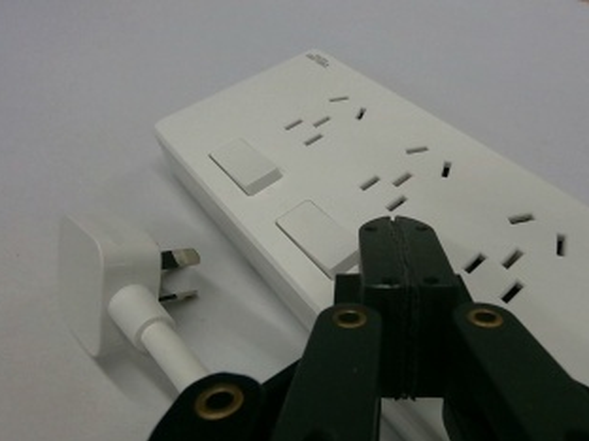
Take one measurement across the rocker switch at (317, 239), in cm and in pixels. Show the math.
Physical size ≈ 1.3 cm
Endpoints: (304, 253), (335, 222)
Size in the image = √((335 − 304)² + (253 − 222)²) = 44 px
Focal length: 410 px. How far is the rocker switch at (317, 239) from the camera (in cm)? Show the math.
Distance = focal length × physical size ÷ size in the image = 410 × 1.3 ÷ 44 = 12.1 cm
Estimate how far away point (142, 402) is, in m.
0.119
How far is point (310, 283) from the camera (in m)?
0.113
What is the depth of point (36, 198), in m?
0.174
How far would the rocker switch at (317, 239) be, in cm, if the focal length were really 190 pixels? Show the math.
Distance = focal length × physical size ÷ size in the image = 190 × 1.3 ÷ 44 = 5.6 cm
